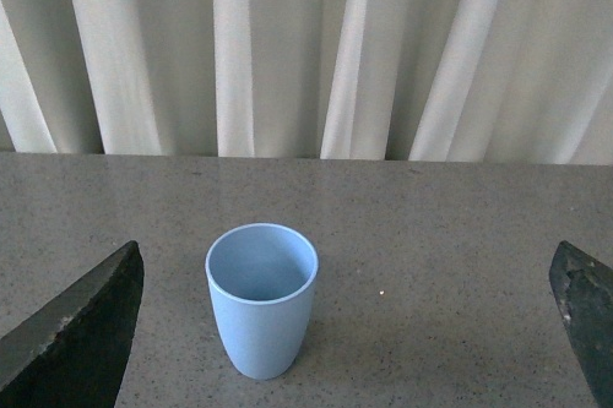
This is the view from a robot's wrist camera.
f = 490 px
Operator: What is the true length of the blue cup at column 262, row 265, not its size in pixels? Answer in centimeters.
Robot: about 11.6 cm
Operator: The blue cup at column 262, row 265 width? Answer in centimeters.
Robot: about 7.1 cm
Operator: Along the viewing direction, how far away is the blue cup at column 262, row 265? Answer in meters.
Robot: about 0.393 m
